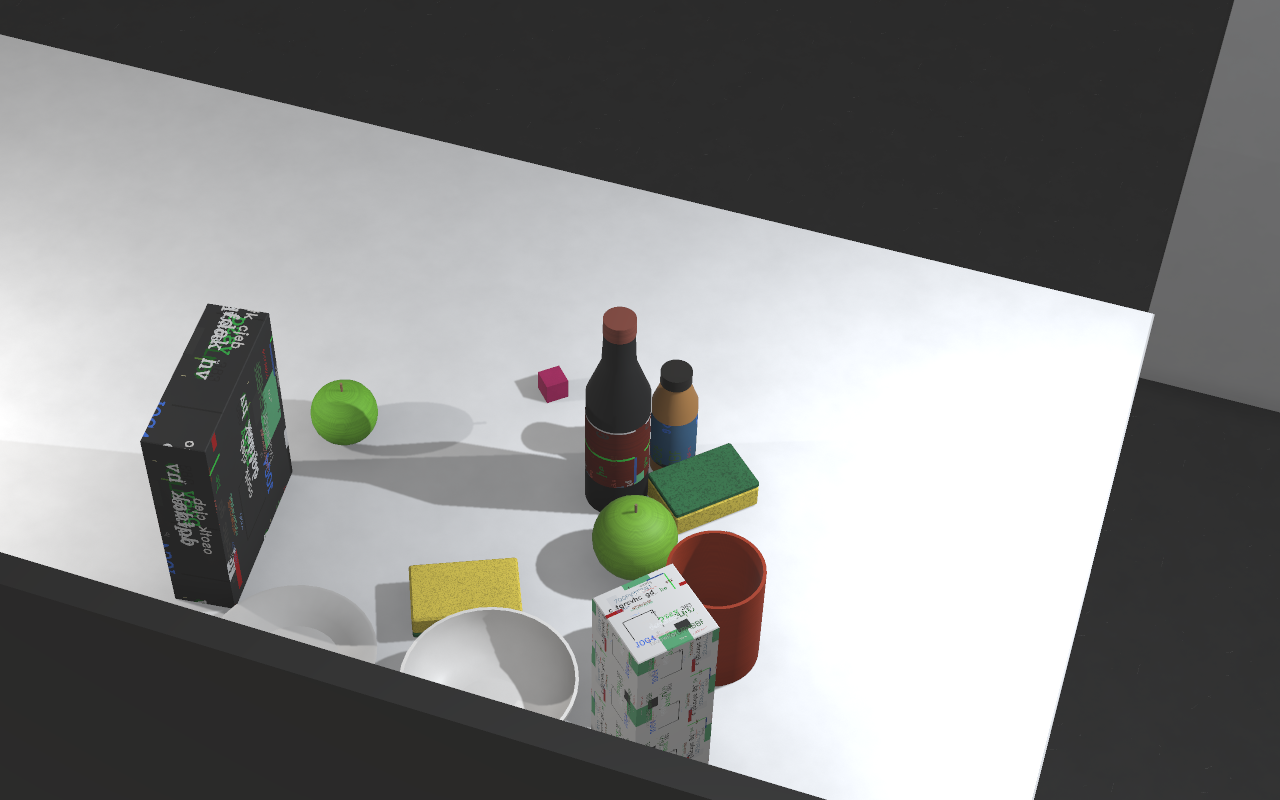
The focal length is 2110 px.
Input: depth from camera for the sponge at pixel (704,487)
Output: 1.97 metres.
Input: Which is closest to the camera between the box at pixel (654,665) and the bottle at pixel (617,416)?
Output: The box.
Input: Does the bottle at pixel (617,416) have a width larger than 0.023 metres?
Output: Yes.
